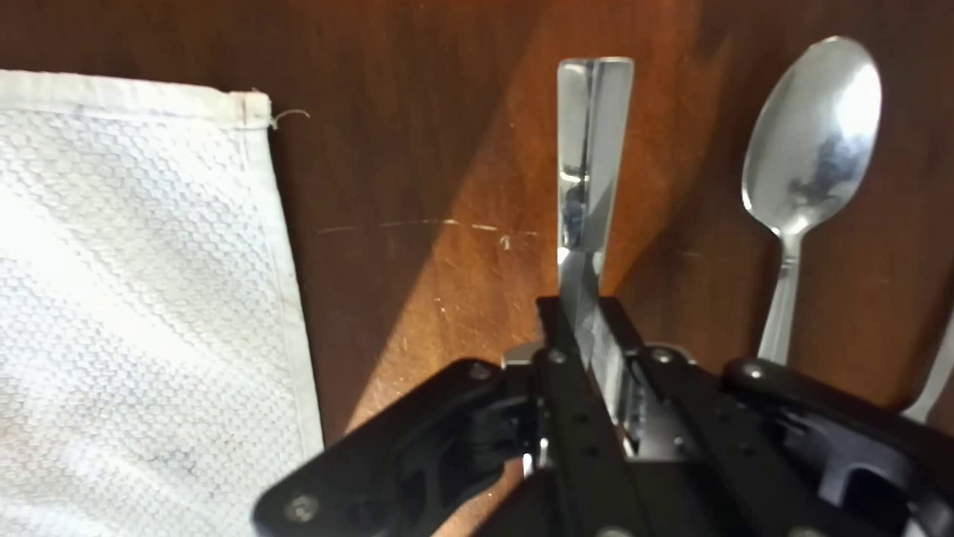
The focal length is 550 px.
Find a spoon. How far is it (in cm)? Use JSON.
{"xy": [815, 142], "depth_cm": 15.0}
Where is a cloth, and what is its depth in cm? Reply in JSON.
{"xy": [149, 313], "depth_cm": 19.7}
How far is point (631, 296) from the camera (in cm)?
18.5
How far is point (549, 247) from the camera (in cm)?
18.2
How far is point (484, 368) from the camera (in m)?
0.120
